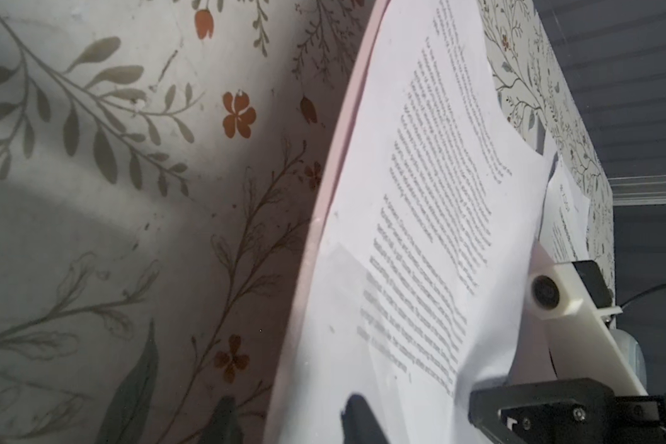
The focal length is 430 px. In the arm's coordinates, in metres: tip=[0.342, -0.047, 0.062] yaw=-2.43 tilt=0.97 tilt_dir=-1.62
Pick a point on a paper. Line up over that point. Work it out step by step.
Paper: pixel (418, 274)
Going straight down, the gripper lands at: (170, 381)
Offset right in the picture ≈ 0.107 m
Offset up in the picture ≈ 0.028 m
Picture right, in the arm's axes = (cos(yaw), sin(yaw)) = (cos(-2.43), sin(-2.43)) = (-0.757, -0.653)
Picture up, in the arm's axes = (-sin(yaw), cos(yaw)) = (0.653, -0.757)
Move = offset right × picture right + offset up × picture up = 0.107 × (-0.757, -0.653) + 0.028 × (0.653, -0.757) = (-0.063, -0.091) m
Target = tip + move = (0.342, -0.047) + (-0.063, -0.091) = (0.279, -0.138) m
Length of the move = √((-0.063)² + (-0.091)²) = 0.111 m
Lined up before moving (within 0.02 m)? 0.111 ≥ 0.02, so no
